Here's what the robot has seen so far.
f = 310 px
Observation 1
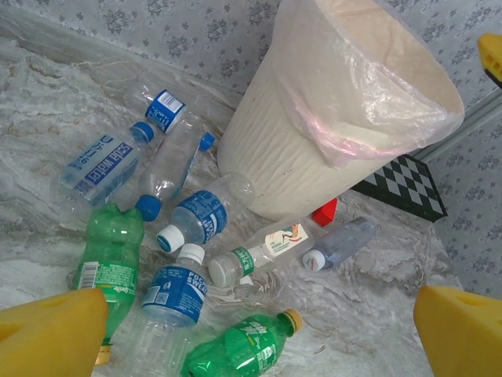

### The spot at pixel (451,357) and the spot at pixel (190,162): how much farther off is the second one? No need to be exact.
37cm

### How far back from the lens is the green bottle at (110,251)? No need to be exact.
32cm

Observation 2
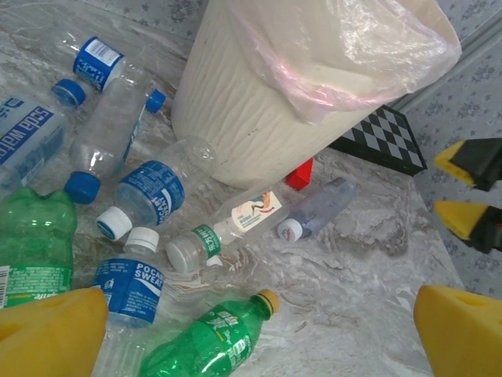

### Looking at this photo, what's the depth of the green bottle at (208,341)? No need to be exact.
28cm

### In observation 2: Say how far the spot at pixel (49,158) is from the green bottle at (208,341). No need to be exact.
25cm

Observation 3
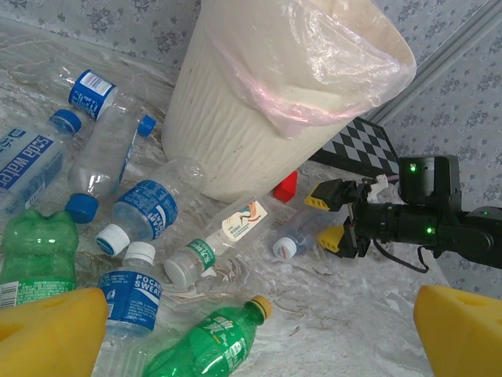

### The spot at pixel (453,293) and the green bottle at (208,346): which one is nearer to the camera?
the spot at pixel (453,293)

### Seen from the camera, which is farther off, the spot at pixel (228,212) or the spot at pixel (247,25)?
the spot at pixel (228,212)

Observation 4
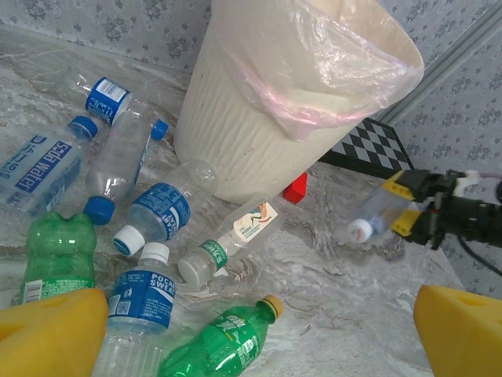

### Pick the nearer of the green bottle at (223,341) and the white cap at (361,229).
the green bottle

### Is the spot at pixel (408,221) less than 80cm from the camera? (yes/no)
yes

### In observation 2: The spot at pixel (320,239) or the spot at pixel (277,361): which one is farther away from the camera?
the spot at pixel (320,239)

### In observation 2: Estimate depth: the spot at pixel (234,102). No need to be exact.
34cm

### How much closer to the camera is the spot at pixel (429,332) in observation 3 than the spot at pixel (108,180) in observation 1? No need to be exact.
28cm

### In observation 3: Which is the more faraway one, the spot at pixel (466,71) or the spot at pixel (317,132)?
the spot at pixel (466,71)

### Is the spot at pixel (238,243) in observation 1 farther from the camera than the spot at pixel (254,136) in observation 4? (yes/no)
yes

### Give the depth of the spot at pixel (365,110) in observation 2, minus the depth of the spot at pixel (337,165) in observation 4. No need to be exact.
-38cm

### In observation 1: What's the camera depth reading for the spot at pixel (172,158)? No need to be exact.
43cm

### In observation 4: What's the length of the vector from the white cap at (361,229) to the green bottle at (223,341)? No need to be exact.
25cm

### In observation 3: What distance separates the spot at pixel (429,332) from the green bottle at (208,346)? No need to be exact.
26cm

